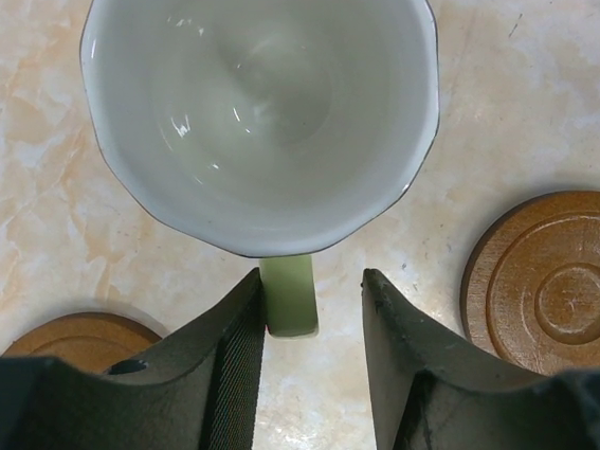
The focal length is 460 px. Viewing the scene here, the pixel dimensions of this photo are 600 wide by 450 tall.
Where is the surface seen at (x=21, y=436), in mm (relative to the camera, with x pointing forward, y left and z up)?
(31, 19, -14)

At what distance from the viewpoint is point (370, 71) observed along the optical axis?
13.1 centimetres

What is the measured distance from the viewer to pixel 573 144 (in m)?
0.22

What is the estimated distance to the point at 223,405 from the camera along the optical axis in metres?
0.08

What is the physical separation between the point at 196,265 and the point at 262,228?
0.12m

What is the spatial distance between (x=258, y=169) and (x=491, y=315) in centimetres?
14.1

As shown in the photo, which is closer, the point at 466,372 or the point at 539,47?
the point at 466,372

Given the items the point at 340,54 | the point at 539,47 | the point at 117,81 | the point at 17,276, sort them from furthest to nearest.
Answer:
the point at 17,276
the point at 539,47
the point at 340,54
the point at 117,81

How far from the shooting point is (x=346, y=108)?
0.14 metres

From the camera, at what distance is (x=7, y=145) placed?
23.4 centimetres

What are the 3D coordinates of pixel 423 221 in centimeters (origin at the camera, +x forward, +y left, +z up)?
(22.6, -6.2, 0.2)

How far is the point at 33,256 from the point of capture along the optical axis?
0.783 feet

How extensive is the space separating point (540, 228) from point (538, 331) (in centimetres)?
5.1

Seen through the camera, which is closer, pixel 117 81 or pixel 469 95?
pixel 117 81

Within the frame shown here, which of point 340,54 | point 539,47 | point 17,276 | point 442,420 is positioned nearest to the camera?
point 442,420

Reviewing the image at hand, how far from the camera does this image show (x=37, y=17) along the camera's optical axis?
228 mm

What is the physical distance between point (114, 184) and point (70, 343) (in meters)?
0.08

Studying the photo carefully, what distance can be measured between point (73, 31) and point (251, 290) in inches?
7.25

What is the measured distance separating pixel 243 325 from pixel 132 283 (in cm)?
15.4

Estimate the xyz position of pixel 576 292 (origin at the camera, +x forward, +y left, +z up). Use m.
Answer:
(0.218, -0.135, -0.033)

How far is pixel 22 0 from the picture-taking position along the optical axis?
228mm

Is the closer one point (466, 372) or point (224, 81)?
point (466, 372)

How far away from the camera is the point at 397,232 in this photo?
22.7 centimetres
